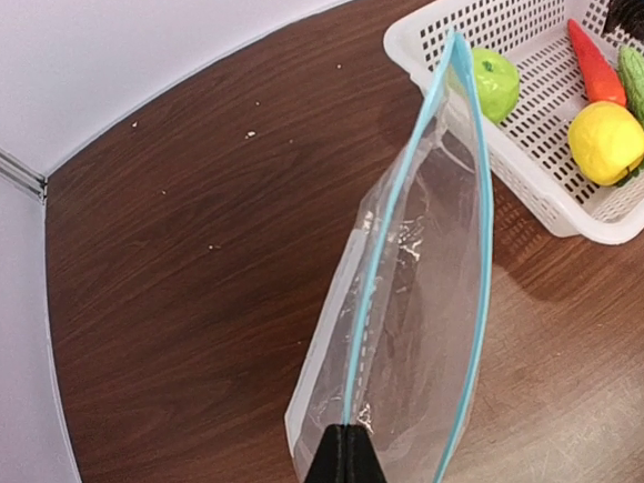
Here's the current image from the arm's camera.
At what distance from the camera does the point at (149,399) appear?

33.7 centimeters

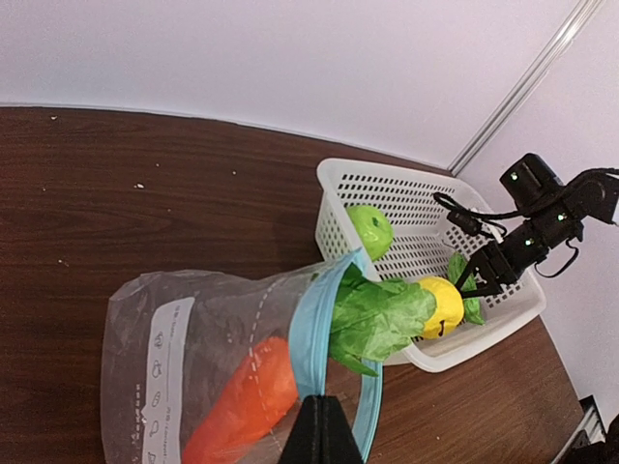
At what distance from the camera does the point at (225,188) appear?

42.6 centimeters

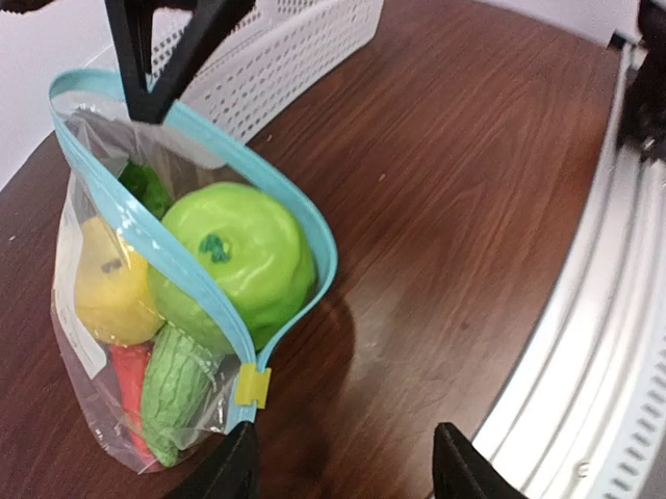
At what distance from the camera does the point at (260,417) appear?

20.1 centimeters

